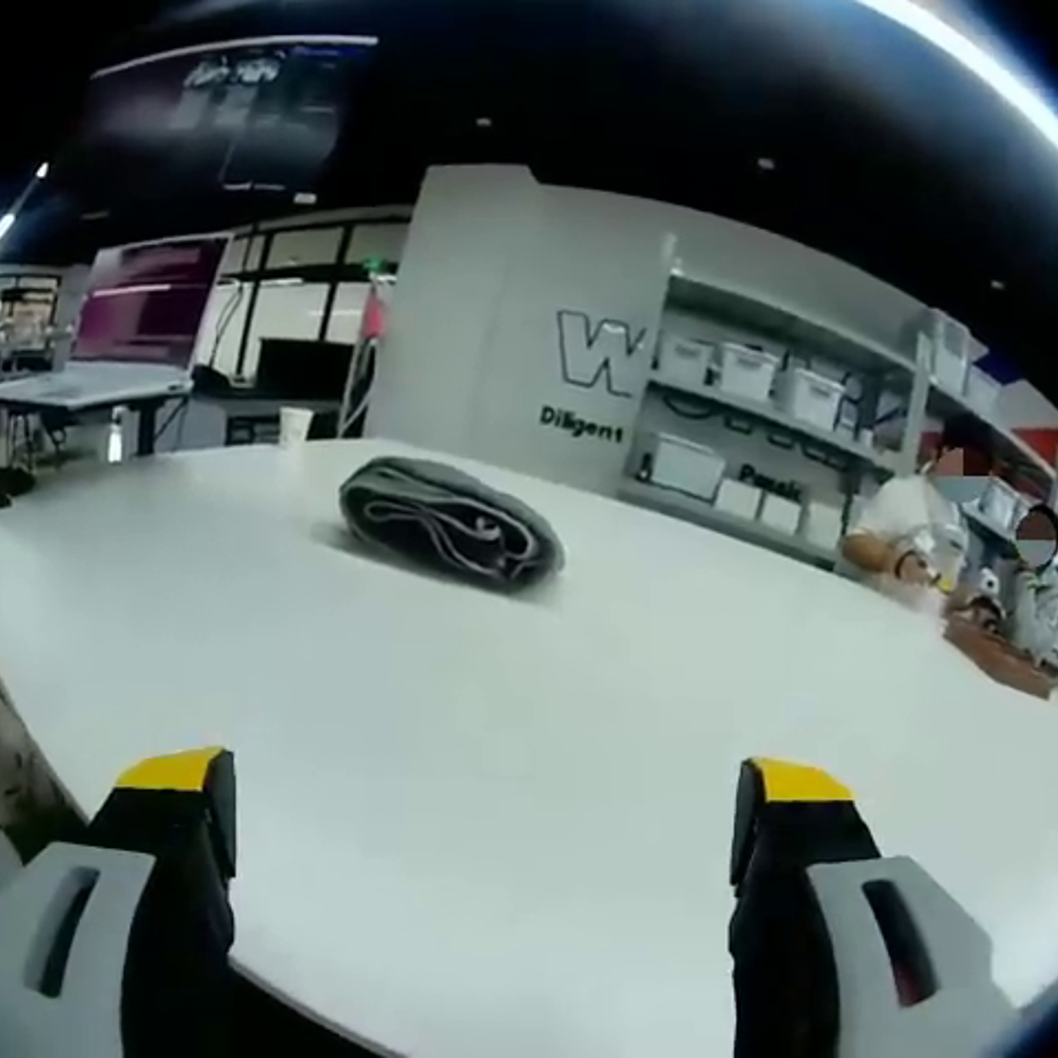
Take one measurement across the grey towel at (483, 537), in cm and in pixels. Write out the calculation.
True size ≈ 21.8 cm
Endpoints: (351, 479), (557, 570)
Apparent size = √((557 - 351)² + (570 - 479)²) = 225 px
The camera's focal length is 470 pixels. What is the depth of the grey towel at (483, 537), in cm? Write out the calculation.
Depth = focal length × true size / apparent size = 470 × 21.8 / 225 = 45.5 cm
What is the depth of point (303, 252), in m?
3.57
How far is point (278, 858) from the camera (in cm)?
13.6
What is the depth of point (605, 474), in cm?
274.7
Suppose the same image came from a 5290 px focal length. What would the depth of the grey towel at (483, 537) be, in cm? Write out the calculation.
Depth = focal length × true size / apparent size = 5290 × 21.8 / 225 = 512.5 cm
